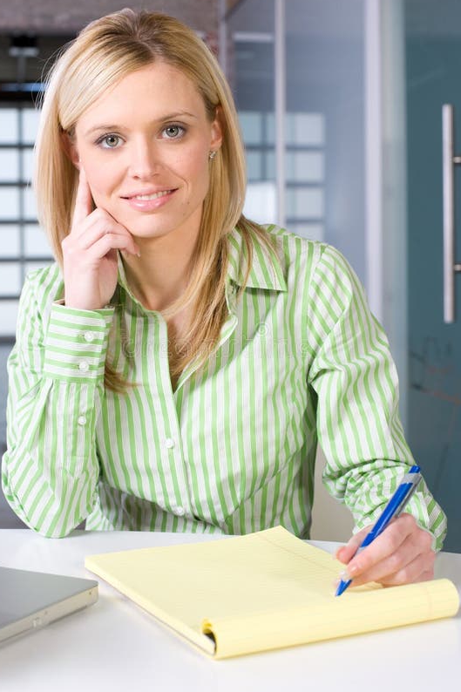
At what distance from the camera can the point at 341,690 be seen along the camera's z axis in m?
0.73

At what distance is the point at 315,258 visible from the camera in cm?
145

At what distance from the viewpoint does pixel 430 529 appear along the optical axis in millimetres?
1165

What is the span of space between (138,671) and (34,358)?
28.4 inches

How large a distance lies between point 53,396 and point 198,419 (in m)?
0.22

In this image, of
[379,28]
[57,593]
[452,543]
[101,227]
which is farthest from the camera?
[379,28]

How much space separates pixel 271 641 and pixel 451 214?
1.91 m

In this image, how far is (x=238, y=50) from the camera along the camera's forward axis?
5757mm

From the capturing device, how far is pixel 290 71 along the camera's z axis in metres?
4.43

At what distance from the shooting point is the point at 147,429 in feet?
4.51

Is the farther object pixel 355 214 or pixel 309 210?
pixel 309 210

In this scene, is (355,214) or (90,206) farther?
(355,214)

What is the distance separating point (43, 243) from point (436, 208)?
269 inches

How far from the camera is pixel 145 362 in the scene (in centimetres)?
139

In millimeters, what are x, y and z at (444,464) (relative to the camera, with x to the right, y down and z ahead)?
(624, 347, 2737)

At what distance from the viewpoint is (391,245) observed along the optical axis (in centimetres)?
315

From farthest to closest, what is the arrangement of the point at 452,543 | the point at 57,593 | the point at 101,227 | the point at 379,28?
the point at 379,28
the point at 452,543
the point at 101,227
the point at 57,593

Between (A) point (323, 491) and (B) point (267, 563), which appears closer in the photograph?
(B) point (267, 563)

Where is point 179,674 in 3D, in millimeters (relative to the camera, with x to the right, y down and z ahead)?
(-42, 268, 764)

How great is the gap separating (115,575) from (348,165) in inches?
109

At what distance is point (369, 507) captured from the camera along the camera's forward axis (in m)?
1.23

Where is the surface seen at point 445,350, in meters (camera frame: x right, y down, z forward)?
(0.62, 0.01, 2.72)

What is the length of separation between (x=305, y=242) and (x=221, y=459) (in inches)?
14.7
